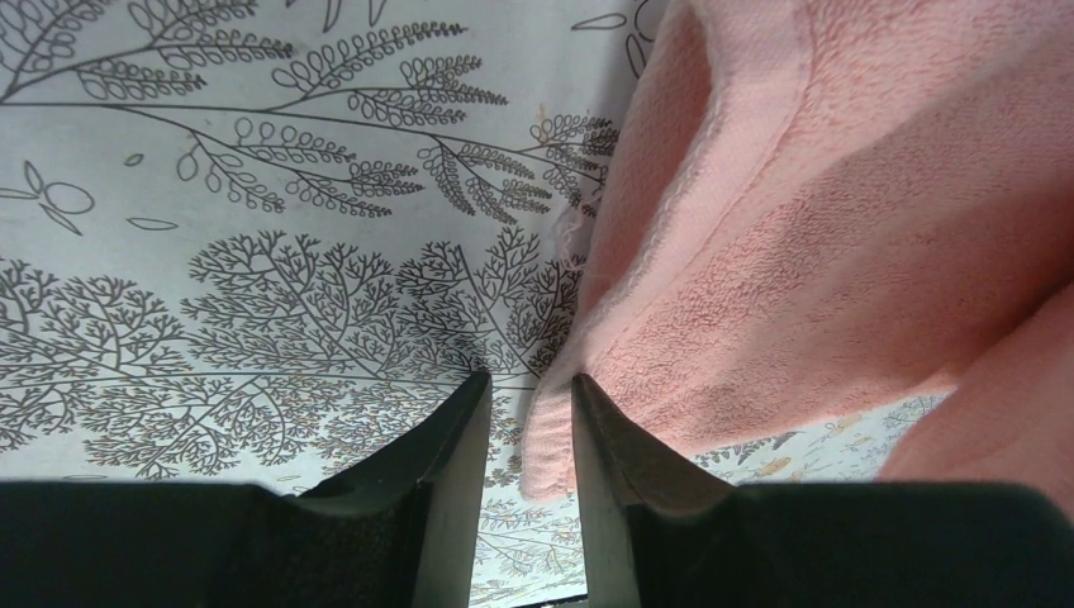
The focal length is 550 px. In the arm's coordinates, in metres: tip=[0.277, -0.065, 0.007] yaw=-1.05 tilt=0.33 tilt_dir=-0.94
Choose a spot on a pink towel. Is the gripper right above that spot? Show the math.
Pink towel: at (833, 233)
Where the gripper would land: (525, 368)
Error right in the image ≈ 0.082 m
Error up in the image ≈ 0.034 m
Image right, in the arm's axes = (cos(yaw), sin(yaw)) = (cos(-1.05), sin(-1.05)) = (0.498, -0.867)
Image up, in the arm's axes = (-sin(yaw), cos(yaw)) = (0.867, 0.498)
Move = error right * image right + error up * image up = 0.082 * (0.498, -0.867) + 0.034 * (0.867, 0.498) = (0.070, -0.054) m
Goal = tip + move = (0.277, -0.065) + (0.070, -0.054) = (0.347, -0.119) m
Length of the move = sqrt(0.070^2 + (-0.054)^2) = 0.088 m
Lined up (within 0.02 m)? 0.088 >= 0.02, so no
